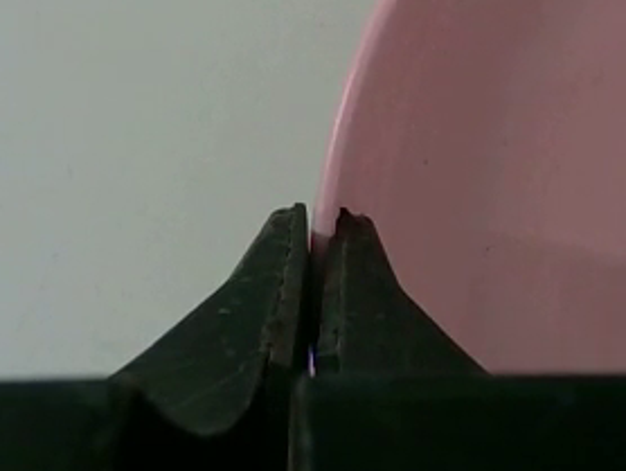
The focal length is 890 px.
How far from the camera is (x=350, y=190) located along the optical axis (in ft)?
0.457

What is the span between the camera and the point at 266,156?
36.7cm

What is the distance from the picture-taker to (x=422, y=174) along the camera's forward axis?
0.495ft

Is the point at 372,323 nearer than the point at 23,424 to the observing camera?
No

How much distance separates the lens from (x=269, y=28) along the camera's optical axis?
0.354 m

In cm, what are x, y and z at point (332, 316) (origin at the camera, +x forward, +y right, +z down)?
(9.9, 0.2, 0.9)

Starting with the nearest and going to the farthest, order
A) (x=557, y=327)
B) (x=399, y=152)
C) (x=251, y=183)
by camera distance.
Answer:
(x=399, y=152), (x=557, y=327), (x=251, y=183)

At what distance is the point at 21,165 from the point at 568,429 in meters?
0.347

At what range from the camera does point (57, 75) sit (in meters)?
0.349

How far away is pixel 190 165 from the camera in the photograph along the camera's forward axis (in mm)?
364

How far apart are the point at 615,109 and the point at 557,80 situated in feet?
0.047

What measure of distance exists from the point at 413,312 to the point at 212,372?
26 millimetres

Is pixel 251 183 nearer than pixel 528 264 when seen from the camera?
No

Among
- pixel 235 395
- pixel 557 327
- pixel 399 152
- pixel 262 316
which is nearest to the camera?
pixel 235 395

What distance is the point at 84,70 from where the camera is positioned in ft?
1.147

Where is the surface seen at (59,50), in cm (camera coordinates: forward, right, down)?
(34.7, -9.9, -7.3)

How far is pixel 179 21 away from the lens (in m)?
0.349

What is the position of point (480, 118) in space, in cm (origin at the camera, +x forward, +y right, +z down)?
(15.4, 3.0, -2.1)

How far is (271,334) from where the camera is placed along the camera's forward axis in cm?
9.4

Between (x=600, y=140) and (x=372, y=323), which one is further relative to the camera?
(x=600, y=140)

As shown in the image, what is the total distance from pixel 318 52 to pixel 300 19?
1.6 cm

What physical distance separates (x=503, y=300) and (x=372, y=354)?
8.3 cm
